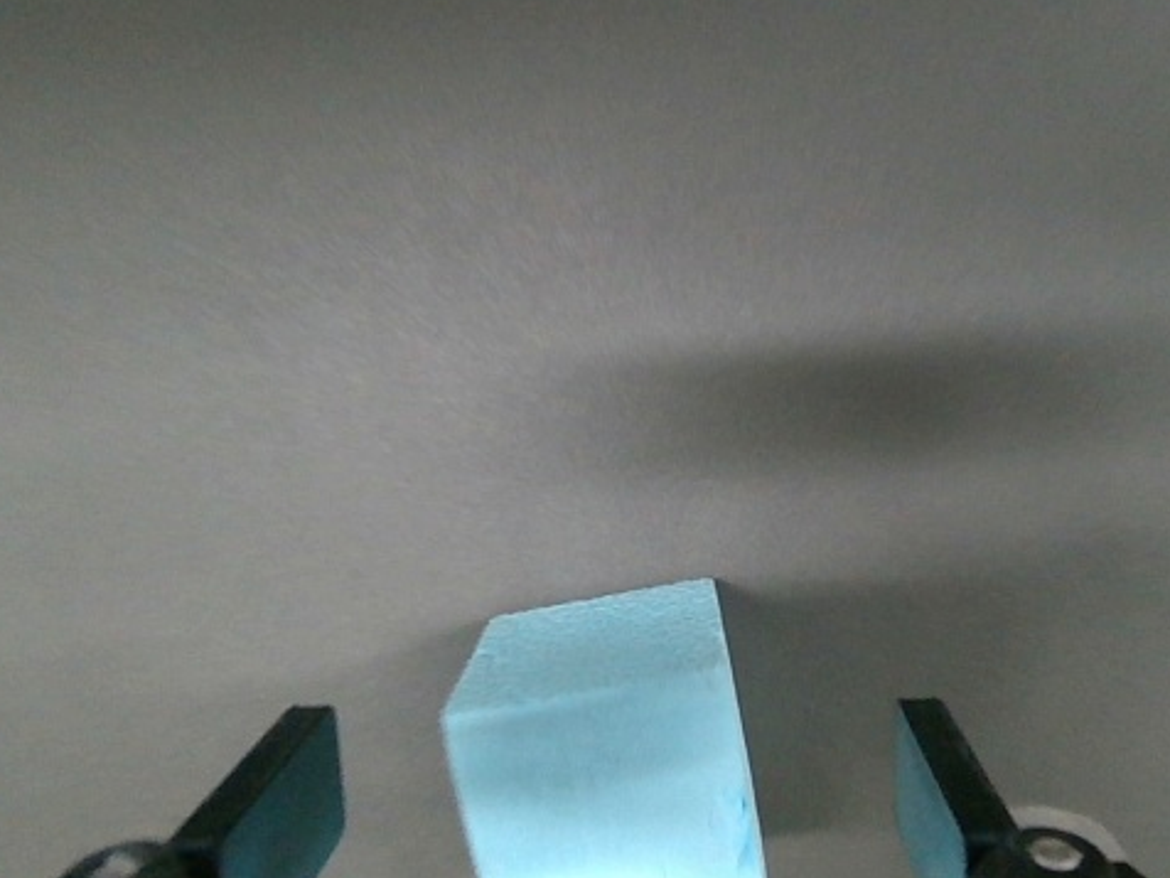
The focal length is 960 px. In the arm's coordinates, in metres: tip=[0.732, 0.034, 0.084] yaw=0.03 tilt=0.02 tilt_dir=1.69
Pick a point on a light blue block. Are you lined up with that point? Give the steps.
Light blue block: pixel (593, 736)
Going straight down, the gripper lands at: (630, 701)
Offset right in the image ≈ -0.007 m
Offset up in the image ≈ -0.008 m
Image right, in the arm's axes = (cos(yaw), sin(yaw)) = (cos(0.03), sin(0.03)) = (1.000, 0.030)
Image up, in the arm's axes = (-sin(yaw), cos(yaw)) = (-0.030, 1.000)
Move = offset right × image right + offset up × image up = -0.007 × (1.000, 0.030) + (-0.008) × (-0.030, 1.000) = (-0.007, -0.008) m
New position = tip + move = (0.732, 0.034) + (-0.007, -0.008) = (0.725, 0.026) m
Length of the move = √((-0.007)² + (-0.008)²) = 0.011 m
Lined up (within 0.02 m)? 0.011 < 0.02, so yes
